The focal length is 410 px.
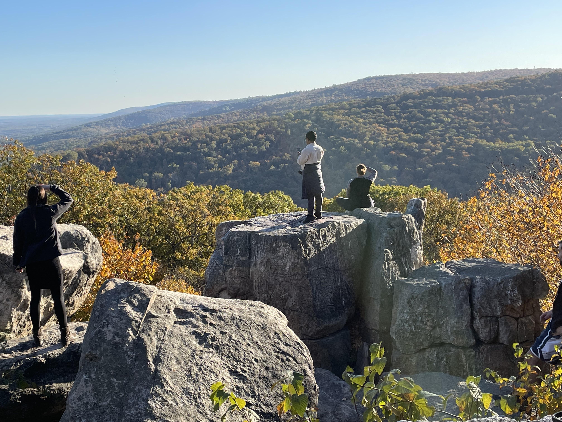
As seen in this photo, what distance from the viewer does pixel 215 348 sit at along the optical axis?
5.07m

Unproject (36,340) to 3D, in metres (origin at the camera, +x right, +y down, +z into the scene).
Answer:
(-3.92, 2.08, 6.61)

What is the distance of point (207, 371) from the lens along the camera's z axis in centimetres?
480

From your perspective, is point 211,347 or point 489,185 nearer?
point 211,347

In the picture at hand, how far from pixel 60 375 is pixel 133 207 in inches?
721

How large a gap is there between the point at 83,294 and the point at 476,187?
127ft

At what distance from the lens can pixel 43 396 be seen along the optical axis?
20.3 feet

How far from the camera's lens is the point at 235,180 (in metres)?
60.0

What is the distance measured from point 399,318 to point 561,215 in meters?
4.06

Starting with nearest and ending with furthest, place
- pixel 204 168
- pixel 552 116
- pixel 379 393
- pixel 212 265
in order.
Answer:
pixel 379 393 < pixel 212 265 < pixel 552 116 < pixel 204 168

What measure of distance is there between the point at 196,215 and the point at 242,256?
1599 cm

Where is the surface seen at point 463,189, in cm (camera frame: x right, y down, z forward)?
(1855, -217, 4169)

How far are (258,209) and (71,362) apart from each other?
2534cm

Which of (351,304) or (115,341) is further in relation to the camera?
(351,304)

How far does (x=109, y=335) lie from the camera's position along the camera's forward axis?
477 cm

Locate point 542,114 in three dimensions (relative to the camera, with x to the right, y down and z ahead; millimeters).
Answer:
(32140, -11878, 50531)

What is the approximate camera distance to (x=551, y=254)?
9500 millimetres

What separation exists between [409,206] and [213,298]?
7.38m

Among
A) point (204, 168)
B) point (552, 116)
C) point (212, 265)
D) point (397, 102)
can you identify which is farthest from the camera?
point (397, 102)

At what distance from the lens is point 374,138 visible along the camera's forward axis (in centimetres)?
6125

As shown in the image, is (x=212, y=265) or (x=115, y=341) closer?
(x=115, y=341)

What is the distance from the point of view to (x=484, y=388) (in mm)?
6750

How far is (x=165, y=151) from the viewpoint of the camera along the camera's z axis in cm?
7181
